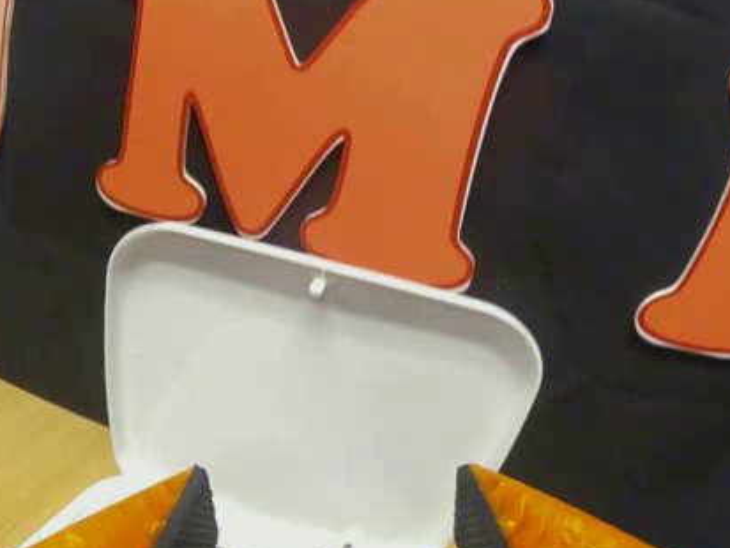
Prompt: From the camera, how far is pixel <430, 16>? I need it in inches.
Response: 13.8

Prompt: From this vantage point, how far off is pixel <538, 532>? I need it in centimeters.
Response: 10.9

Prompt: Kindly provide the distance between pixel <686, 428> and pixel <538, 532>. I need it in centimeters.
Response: 42.3

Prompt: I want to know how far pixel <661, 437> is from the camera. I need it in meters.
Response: 0.450

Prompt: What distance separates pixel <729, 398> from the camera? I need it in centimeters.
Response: 41.8

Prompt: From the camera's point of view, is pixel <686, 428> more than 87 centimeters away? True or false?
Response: False.

